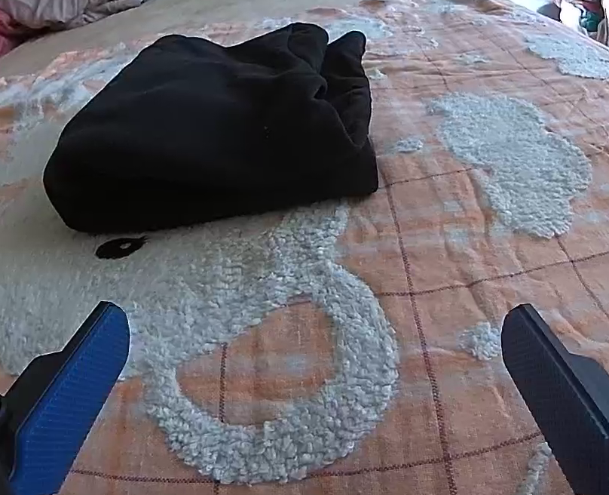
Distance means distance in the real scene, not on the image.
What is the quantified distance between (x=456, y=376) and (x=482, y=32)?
0.439 meters

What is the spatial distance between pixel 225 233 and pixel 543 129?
21.6 centimetres

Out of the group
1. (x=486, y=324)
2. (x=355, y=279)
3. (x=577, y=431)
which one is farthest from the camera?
(x=355, y=279)

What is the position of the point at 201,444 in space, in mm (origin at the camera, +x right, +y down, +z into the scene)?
(-37, 73, 156)

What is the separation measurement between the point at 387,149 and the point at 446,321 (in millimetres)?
134

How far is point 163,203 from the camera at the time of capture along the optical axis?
0.799 feet

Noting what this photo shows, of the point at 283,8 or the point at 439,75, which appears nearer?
the point at 439,75

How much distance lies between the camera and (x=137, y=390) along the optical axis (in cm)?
17.4

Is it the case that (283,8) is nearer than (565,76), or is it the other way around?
(565,76)

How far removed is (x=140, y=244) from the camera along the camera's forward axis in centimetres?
24.5

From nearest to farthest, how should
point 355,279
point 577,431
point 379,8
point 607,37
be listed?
point 577,431 < point 355,279 < point 379,8 < point 607,37

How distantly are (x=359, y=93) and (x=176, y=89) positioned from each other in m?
0.110

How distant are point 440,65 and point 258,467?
371 millimetres

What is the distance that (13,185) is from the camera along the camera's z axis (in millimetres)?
334

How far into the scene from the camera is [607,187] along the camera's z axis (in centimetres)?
22.2

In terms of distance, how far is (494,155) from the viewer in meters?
0.255

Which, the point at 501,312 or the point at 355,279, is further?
the point at 355,279

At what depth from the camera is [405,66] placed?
15.66 inches

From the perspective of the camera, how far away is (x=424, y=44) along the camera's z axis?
450 millimetres

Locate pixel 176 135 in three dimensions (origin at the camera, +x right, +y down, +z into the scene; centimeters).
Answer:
(-6.8, -5.8, 23.2)

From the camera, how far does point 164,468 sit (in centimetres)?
14.9

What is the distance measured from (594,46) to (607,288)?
0.381 meters

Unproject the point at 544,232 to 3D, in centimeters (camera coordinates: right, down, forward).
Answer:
(11.8, -0.5, 20.6)
